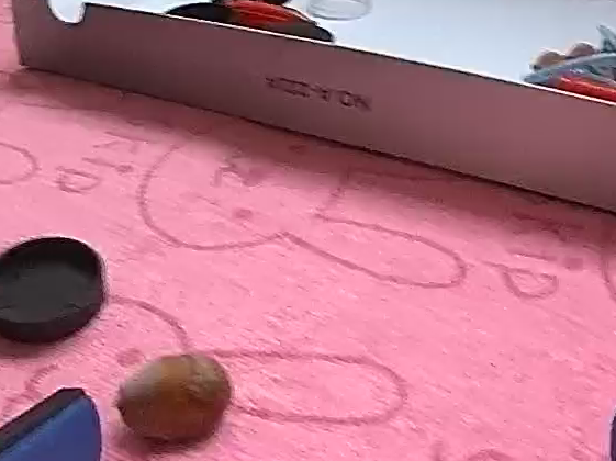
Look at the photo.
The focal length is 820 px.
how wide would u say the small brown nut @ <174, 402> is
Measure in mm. 24 millimetres
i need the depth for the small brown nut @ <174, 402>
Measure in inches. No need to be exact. 6 inches
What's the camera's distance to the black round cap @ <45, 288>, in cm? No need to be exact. 20 centimetres
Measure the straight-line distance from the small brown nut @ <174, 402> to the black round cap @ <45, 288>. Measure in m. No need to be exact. 0.06 metres
